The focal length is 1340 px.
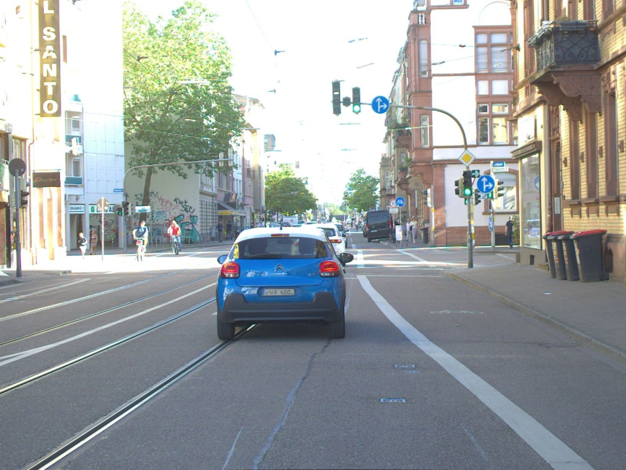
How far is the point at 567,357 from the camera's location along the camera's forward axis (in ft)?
51.5

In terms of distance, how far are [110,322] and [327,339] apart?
5.17 metres

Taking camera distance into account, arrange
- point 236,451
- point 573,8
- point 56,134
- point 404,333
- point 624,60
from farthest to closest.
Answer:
point 56,134
point 573,8
point 624,60
point 404,333
point 236,451

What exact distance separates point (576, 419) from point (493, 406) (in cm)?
91

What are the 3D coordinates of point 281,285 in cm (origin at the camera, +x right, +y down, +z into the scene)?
(-40, 63, 1686)

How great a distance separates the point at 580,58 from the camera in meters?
28.9

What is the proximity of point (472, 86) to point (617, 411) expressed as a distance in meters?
65.8

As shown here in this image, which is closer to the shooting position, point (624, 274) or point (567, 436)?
point (567, 436)

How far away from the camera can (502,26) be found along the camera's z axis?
7562cm

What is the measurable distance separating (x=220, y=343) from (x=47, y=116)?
1454 inches

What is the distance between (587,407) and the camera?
36.8ft

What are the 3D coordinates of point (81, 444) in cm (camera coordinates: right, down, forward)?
(-166, 149, 963)

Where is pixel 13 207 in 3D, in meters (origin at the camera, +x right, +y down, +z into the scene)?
(-10.94, -1.00, 49.04)

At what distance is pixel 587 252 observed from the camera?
28.4 m

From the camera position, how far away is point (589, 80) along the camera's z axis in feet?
94.9

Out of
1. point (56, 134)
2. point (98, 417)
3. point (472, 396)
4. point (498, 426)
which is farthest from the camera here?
point (56, 134)

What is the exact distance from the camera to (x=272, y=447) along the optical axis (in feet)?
30.6

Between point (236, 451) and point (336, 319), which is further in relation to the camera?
point (336, 319)

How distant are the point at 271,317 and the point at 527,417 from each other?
6523 mm

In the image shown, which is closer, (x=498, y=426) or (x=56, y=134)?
(x=498, y=426)

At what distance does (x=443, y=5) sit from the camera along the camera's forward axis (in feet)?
249

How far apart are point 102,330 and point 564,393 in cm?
949

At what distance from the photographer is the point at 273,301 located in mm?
16629
